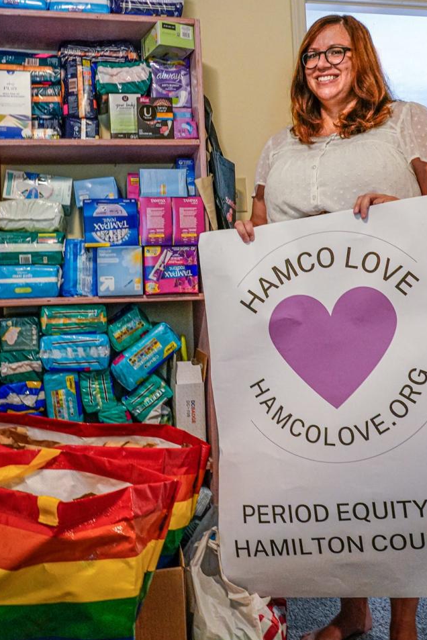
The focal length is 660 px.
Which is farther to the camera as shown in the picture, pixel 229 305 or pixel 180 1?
pixel 180 1

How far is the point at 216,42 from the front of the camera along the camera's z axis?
2564 mm

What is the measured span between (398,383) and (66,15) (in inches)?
65.9

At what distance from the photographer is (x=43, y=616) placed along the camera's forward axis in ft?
3.30

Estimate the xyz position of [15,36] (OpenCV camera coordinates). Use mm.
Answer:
(-705, -1009, 2305)

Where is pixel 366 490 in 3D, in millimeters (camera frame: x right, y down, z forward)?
(285, 315, 1255)

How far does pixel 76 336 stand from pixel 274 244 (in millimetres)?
1078

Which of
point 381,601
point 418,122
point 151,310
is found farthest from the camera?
point 151,310

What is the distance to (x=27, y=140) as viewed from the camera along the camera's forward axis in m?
2.14

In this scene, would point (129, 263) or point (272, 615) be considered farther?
point (129, 263)

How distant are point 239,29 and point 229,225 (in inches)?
35.3

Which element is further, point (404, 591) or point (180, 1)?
point (180, 1)

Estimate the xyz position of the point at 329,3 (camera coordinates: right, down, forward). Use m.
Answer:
(0.49, -1.33, 2.67)

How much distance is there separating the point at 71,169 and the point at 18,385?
2.71 ft

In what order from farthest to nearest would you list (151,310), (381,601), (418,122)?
(151,310), (381,601), (418,122)

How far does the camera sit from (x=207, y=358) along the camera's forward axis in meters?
2.22

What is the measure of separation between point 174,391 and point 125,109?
3.19 feet

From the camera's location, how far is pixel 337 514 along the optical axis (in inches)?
49.6

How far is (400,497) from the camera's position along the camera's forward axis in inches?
49.2

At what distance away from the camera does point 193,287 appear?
2250 mm

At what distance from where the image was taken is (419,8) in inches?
108

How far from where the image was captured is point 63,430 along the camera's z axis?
141cm

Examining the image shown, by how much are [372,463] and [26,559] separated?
627mm
